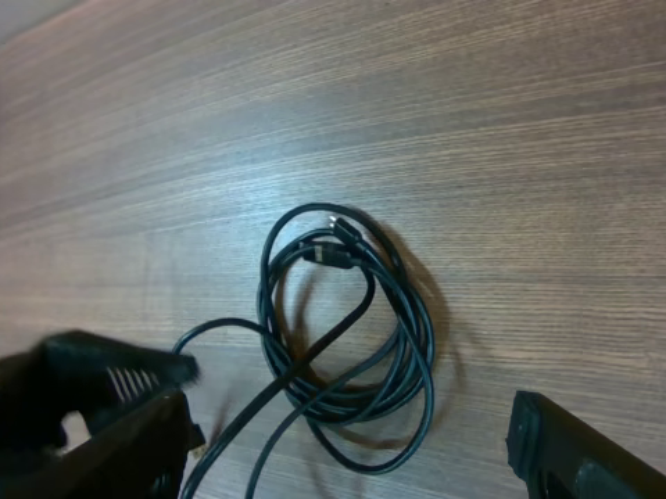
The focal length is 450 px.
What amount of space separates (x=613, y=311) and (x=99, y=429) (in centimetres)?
29.4

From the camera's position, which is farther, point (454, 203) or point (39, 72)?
point (39, 72)

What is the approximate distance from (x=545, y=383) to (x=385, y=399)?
0.100 meters

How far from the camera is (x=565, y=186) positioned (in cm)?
25.7

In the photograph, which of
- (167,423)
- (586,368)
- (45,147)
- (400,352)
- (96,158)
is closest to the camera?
(167,423)

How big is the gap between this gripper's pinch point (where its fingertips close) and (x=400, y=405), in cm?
21.3

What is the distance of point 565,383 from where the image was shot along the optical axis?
0.249m

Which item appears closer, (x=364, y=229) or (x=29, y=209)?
(x=364, y=229)

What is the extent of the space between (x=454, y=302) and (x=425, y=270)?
0.093ft

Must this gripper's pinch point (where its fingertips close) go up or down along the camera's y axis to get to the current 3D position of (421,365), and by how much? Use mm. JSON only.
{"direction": "down", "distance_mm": 38}

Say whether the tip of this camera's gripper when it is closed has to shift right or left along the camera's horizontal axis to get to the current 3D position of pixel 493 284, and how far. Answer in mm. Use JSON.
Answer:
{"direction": "right", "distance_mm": 95}

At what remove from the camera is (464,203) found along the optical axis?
0.287m

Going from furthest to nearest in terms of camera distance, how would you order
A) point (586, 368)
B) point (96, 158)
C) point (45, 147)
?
1. point (45, 147)
2. point (96, 158)
3. point (586, 368)

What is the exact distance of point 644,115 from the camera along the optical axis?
23.9 cm

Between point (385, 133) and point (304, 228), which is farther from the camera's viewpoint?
point (304, 228)

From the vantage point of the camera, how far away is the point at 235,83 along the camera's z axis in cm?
39.8

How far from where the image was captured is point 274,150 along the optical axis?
37.0 centimetres

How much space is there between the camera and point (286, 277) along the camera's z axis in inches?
13.92

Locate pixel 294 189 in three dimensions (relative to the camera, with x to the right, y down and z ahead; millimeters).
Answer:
(-29, -47, 357)

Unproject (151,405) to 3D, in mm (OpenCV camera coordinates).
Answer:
(-33, 28, 84)

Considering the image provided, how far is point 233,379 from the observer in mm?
372

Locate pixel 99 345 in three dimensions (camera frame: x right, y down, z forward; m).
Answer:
(-0.129, 0.053, 0.254)

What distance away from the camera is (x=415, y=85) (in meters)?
0.311

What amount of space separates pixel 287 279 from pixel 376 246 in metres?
0.079

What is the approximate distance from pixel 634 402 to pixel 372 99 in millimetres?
253

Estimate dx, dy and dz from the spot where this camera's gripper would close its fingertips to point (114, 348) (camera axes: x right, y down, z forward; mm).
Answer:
(-124, 20, 158)

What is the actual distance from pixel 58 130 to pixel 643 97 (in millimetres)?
574
